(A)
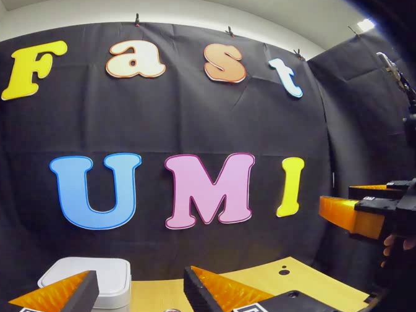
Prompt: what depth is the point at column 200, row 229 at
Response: About 72.3 centimetres.

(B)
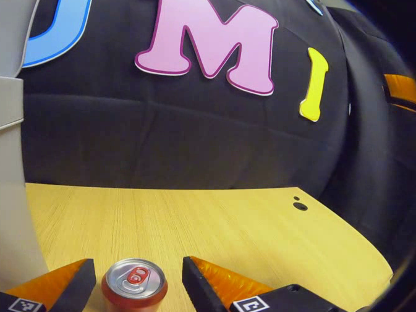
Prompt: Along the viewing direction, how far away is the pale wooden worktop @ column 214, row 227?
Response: About 44.2 centimetres.

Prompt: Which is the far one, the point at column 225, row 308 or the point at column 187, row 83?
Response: The point at column 187, row 83.

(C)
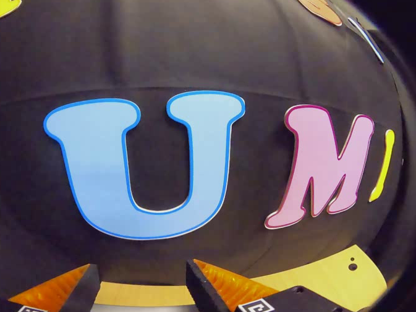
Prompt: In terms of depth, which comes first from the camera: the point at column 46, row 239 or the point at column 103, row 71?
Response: The point at column 103, row 71.

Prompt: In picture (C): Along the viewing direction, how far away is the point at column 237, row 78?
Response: About 32.1 centimetres.

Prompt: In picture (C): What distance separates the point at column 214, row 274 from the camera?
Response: About 11.2 centimetres.

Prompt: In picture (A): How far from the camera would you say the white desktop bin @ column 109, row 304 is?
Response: About 24.2 centimetres.

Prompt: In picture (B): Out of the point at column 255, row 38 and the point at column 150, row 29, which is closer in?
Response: The point at column 150, row 29.

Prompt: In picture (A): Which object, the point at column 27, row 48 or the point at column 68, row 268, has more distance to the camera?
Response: The point at column 27, row 48.

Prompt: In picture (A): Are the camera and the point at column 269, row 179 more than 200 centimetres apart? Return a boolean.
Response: False

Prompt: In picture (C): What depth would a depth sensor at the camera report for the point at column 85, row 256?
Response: About 35.5 centimetres.

